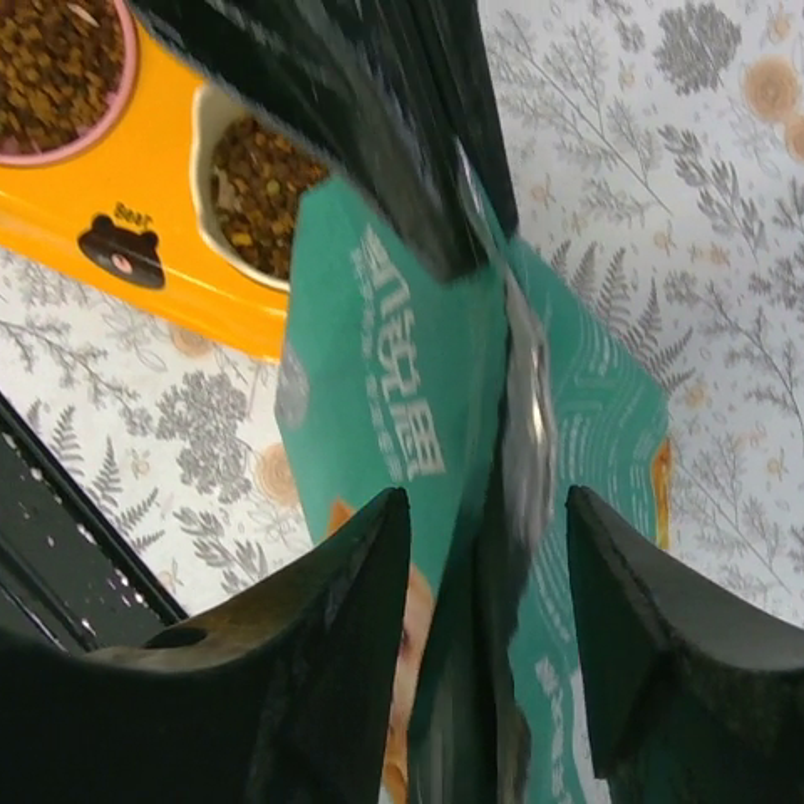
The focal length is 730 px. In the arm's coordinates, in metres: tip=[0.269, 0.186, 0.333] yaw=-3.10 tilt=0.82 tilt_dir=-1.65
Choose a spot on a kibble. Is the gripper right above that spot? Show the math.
Kibble: at (37, 67)
Going straight down, the gripper lands at: (432, 405)
Gap right in the image ≈ -0.221 m
Gap up in the image ≈ 0.194 m
Image right, in the arm's axes = (cos(yaw), sin(yaw)) = (cos(-3.10), sin(-3.10)) = (-0.999, -0.042)
Image up, in the arm's axes = (-sin(yaw), cos(yaw)) = (0.042, -0.999)
Move = gap right × image right + gap up × image up = -0.221 × (-0.999, -0.042) + 0.194 × (0.042, -0.999) = (0.229, -0.185) m
Goal = tip + move = (0.269, 0.186) + (0.229, -0.185) = (0.498, 0.001) m
Distance to move = √(0.229² + (-0.185)²) = 0.294 m
Lined up (within 0.02 m)? 0.294 ≥ 0.02, so no
